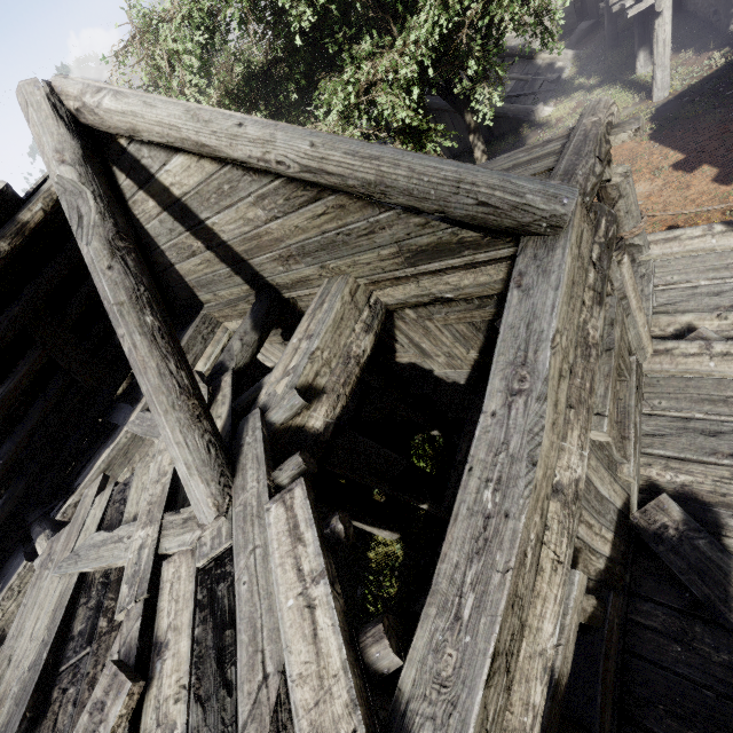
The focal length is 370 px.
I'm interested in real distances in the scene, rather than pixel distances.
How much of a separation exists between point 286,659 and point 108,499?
370 centimetres

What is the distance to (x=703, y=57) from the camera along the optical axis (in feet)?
39.0

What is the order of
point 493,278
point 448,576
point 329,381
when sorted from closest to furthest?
point 448,576 → point 493,278 → point 329,381

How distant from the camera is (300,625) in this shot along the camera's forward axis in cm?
204

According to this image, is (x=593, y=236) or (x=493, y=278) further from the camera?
(x=493, y=278)

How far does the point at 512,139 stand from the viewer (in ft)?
53.5

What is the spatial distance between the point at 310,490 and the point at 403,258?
2.55 m

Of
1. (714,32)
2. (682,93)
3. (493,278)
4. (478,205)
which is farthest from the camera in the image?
(714,32)

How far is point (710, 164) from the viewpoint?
9.20 metres

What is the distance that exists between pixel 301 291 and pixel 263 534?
3545 millimetres

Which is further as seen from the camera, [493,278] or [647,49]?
[647,49]

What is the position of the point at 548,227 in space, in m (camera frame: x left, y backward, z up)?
(-1.41, -2.85, 1.08)

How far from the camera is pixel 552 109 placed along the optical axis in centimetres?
1582

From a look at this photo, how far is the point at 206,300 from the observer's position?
7.07 metres

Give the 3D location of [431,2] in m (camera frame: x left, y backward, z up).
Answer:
(-1.25, -7.08, 7.03)

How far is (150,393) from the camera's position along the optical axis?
3.21 meters

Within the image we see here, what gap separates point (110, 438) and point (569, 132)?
28.5 feet

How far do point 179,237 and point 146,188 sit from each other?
822 mm

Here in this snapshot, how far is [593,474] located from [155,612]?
3.74 metres

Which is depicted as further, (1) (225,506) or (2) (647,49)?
(2) (647,49)

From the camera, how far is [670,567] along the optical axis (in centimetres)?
362

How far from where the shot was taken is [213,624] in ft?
8.14

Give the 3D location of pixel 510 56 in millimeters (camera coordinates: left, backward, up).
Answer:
(-7335, -18703, 15810)
